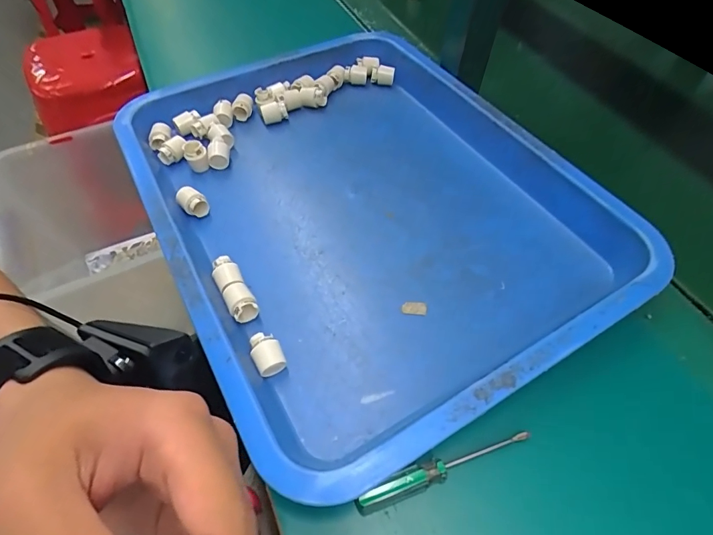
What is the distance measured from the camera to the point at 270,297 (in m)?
0.329

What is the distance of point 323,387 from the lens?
29.4cm

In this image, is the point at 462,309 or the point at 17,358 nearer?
the point at 17,358

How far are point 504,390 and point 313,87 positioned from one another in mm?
379

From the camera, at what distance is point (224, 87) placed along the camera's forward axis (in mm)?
462

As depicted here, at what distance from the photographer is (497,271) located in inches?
13.74

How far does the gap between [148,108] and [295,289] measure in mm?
268

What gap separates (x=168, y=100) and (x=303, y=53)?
6.54 inches

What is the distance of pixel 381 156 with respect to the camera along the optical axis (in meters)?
0.432

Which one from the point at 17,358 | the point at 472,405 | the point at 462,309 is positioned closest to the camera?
the point at 17,358

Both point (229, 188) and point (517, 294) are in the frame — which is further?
point (229, 188)

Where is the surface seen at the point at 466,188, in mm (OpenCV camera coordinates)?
(106, -76, 401)

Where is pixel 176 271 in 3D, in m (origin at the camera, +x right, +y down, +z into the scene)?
(-0.134, 0.003, 0.310)

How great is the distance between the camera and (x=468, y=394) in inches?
10.03

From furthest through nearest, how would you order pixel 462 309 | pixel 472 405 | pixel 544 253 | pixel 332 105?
1. pixel 332 105
2. pixel 544 253
3. pixel 462 309
4. pixel 472 405

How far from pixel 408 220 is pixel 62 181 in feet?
3.611

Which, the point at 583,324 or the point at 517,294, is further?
the point at 517,294

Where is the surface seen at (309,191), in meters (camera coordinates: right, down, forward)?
(-0.045, -0.073, 0.403)

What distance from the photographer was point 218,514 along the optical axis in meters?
0.125

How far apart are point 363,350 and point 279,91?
31.8cm

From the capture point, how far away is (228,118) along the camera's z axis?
1.486ft

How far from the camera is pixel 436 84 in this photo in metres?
0.482

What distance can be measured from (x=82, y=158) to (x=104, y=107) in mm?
145
